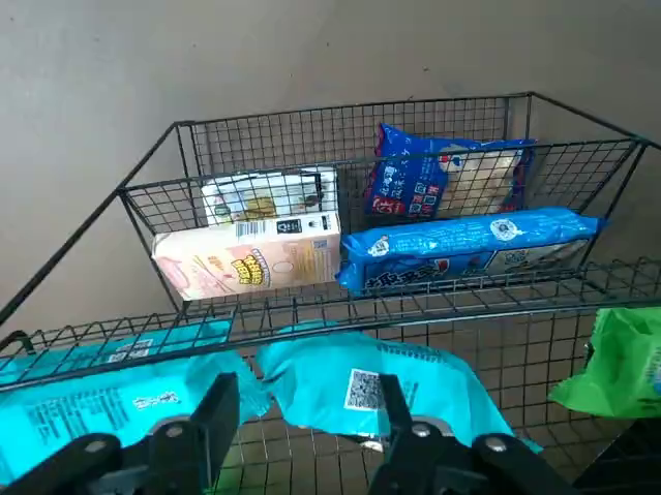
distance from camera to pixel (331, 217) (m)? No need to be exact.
0.34 metres
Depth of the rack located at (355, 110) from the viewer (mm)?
496 millimetres
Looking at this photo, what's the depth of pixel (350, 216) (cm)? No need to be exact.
53 centimetres
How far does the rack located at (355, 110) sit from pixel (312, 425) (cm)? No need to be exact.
42 centimetres
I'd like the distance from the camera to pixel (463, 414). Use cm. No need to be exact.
16 centimetres
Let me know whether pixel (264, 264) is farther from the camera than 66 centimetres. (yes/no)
No
